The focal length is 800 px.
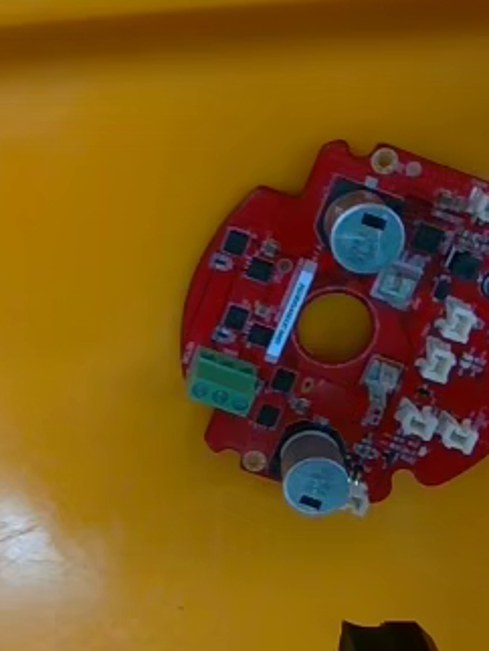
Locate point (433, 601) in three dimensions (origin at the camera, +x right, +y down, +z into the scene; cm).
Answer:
(5.7, 8.4, 25.4)

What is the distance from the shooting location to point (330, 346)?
206 millimetres

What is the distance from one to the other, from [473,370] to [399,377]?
0.75 inches

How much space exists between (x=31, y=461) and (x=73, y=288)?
0.051 m

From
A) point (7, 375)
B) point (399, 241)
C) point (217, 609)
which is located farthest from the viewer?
point (217, 609)

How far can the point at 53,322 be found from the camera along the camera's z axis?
0.640ft

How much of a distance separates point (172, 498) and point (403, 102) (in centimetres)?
12.0

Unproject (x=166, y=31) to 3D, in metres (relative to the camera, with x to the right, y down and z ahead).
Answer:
(-0.017, -0.065, 0.172)

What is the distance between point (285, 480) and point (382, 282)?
53mm

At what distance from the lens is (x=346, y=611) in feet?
0.818

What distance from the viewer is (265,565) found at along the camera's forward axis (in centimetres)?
23.7

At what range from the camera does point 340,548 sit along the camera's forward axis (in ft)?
0.784

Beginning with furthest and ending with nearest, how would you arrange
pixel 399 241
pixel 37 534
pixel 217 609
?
pixel 217 609, pixel 37 534, pixel 399 241

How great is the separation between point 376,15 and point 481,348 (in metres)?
0.085

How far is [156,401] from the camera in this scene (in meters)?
0.209

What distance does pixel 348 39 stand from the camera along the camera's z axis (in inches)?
7.08

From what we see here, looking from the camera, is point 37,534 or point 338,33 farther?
point 37,534

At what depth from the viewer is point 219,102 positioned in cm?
18.0

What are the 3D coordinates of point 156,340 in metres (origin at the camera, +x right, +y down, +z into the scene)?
(-0.023, 0.004, 0.202)

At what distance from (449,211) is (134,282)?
0.077 meters

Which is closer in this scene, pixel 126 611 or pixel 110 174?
pixel 110 174

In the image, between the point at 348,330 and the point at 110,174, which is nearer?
the point at 110,174

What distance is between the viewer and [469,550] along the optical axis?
24.8 centimetres
